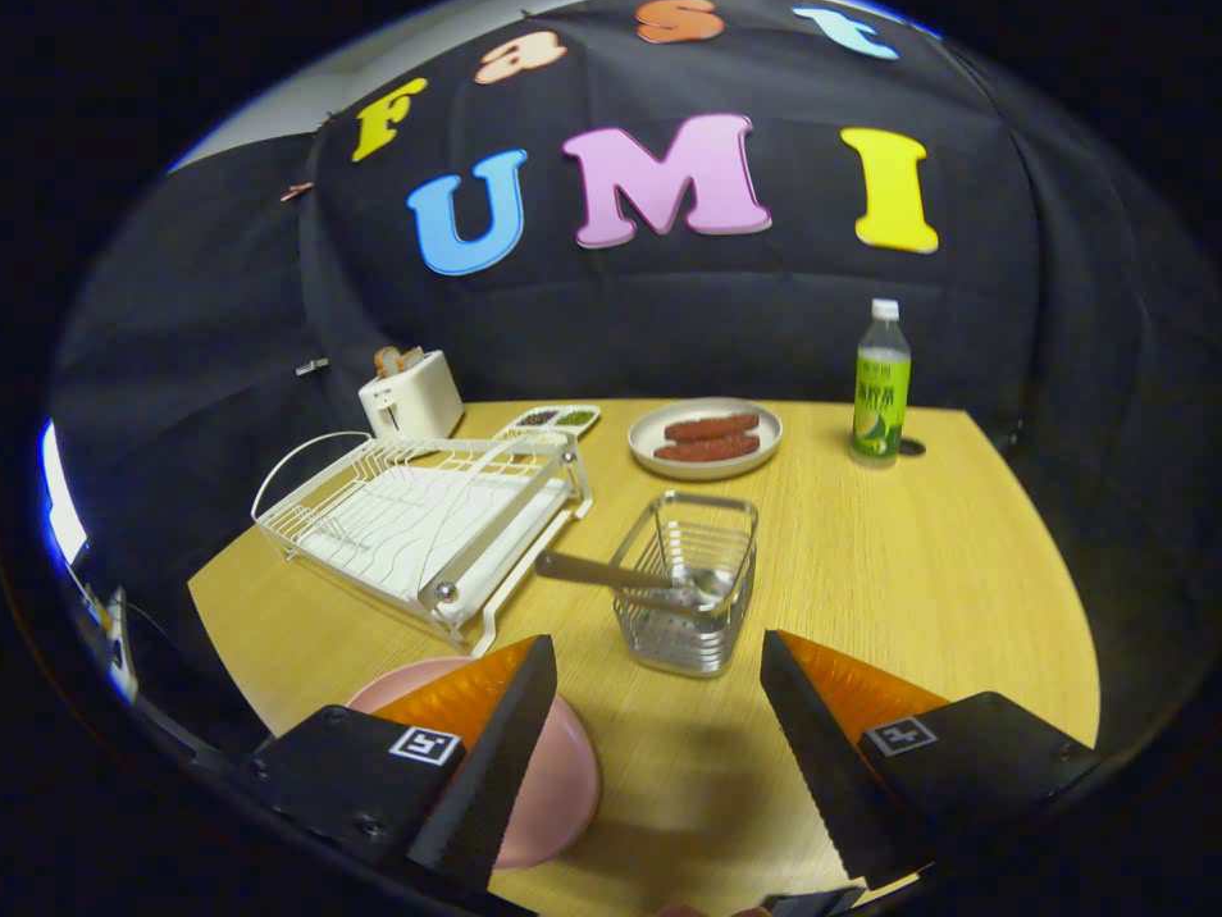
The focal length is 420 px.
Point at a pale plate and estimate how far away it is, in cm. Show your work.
Pixel: (646, 438)
Endpoints: (628, 438), (779, 438)
Apparent span = 779 - 628 = 151 px
Physical span ≈ 20.1 cm
Distance = focal length × physical span / apparent span = 420 × 20.1 / 151 = 55.9 cm
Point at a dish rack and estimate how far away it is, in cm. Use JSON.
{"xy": [419, 518], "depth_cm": 47.3}
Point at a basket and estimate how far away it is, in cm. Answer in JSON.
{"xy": [692, 649], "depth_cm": 26.5}
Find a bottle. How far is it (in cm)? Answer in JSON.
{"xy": [885, 351], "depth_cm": 38.0}
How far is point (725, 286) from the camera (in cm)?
64.1
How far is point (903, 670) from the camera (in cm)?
23.3
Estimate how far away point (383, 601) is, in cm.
34.5
